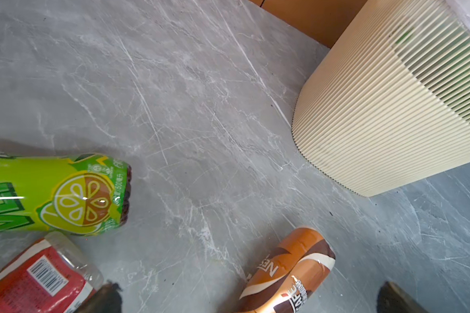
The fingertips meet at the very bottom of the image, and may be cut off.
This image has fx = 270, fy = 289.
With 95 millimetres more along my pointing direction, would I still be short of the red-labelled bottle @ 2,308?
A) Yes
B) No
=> B
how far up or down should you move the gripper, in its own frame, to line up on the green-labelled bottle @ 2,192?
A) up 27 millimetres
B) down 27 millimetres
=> B
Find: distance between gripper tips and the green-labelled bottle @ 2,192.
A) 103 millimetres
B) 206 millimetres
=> B
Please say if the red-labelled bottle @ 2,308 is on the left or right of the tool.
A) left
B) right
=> A
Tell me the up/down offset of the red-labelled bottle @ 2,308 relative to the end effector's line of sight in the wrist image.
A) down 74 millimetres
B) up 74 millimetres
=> A
